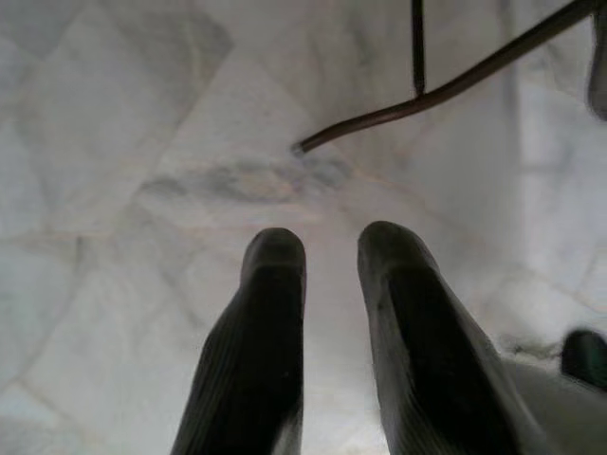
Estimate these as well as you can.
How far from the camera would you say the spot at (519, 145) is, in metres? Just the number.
0.627
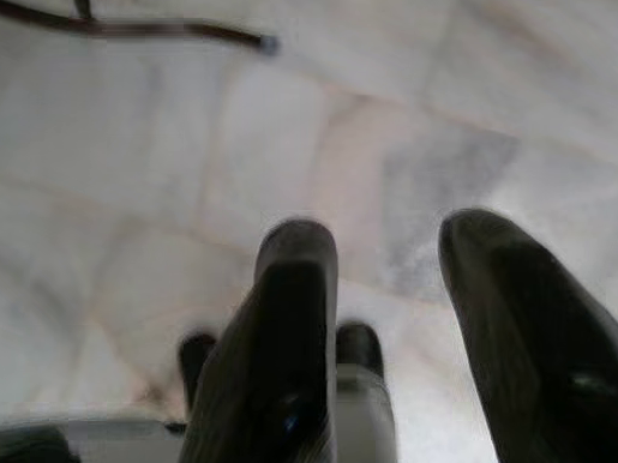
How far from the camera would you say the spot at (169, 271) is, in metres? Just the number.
0.662
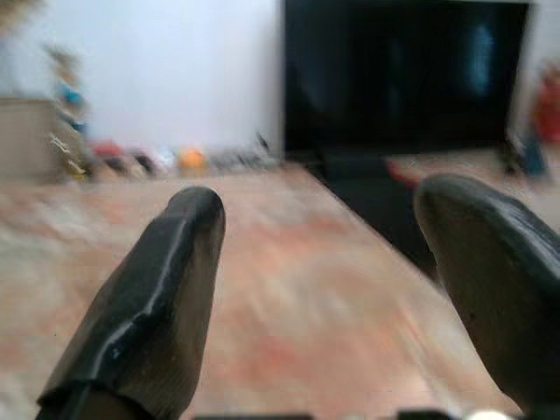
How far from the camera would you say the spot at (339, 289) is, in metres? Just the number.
0.333
